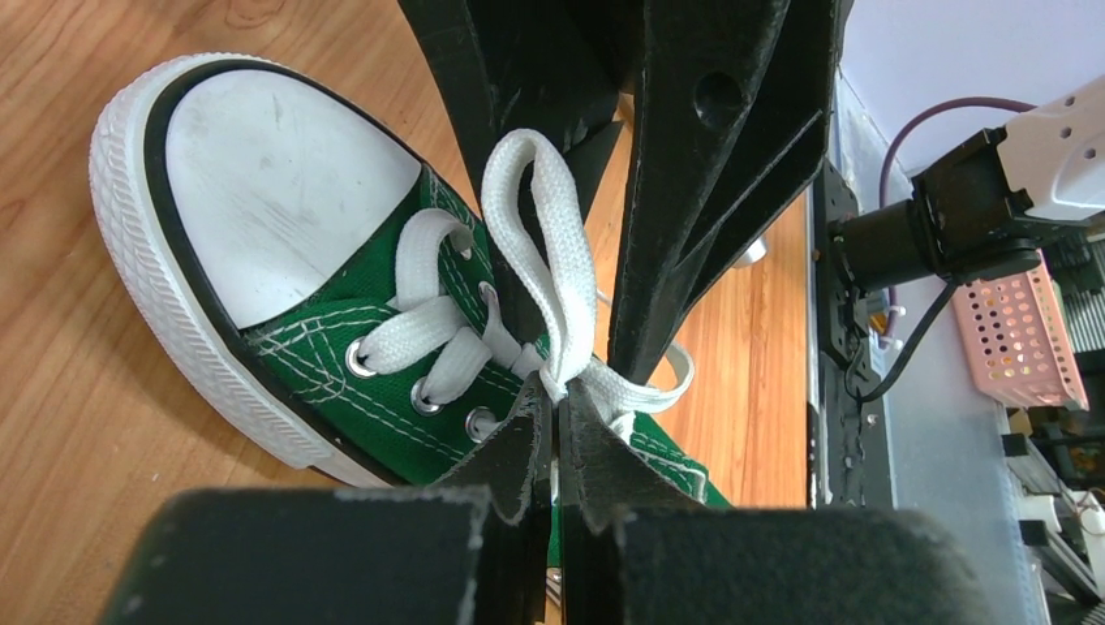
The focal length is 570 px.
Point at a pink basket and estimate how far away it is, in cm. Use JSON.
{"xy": [1006, 309], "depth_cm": 70.0}
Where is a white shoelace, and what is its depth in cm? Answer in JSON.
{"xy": [428, 326], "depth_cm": 13.2}
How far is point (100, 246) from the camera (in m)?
0.134
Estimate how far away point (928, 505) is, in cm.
47.3
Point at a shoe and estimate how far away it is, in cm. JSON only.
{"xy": [297, 244], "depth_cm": 12.4}
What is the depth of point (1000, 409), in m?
0.769
